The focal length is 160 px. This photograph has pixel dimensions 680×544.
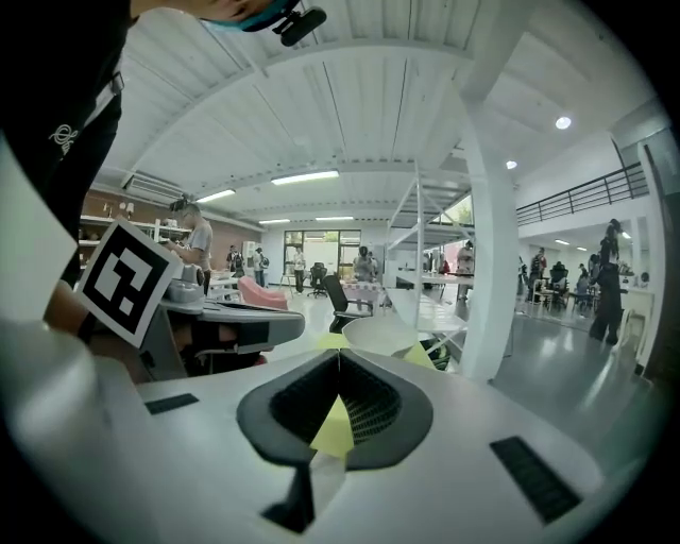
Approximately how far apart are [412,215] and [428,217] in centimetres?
24.6

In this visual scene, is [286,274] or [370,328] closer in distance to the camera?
[370,328]

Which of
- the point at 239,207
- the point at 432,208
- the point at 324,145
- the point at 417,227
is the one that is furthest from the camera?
the point at 239,207

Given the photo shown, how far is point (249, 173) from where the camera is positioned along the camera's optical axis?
2.76 metres

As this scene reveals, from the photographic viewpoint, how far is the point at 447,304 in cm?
316.3

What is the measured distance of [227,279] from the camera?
250.2cm

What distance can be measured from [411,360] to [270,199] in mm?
4924

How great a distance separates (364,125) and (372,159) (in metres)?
0.77

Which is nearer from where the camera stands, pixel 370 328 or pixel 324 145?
pixel 370 328

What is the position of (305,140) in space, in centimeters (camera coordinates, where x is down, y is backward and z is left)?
(-192.6, -195.5, 49.8)

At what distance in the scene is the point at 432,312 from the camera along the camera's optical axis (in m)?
1.57

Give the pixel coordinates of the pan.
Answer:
(381, 333)

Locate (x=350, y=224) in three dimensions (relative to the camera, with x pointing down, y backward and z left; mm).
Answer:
(-1559, -5196, -354)

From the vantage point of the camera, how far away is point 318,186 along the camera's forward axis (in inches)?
137.75

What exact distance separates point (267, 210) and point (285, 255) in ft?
5.27

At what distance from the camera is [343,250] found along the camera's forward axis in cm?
524.9

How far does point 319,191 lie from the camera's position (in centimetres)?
380.9

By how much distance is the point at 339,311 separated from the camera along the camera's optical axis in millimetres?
1602
